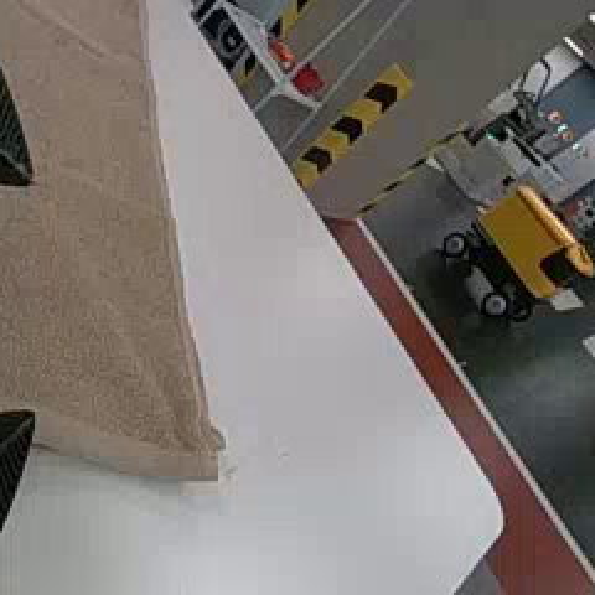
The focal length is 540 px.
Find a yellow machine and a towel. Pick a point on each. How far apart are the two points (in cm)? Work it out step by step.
Yellow machine: pixel (521, 249), depth ≈ 369.2 cm
Towel: pixel (58, 330), depth ≈ 29.0 cm
Difference in the image plane ≈ 209.2 cm
Depth difference = 369.2 - 29.0 = 340.2 cm
Total distance = √(difference in the image plane² + depth difference²) = √(209.2² + 340.2²) = 399.4 cm
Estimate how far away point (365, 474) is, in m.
0.40
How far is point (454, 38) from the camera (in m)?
2.06
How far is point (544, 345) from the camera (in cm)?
449.8
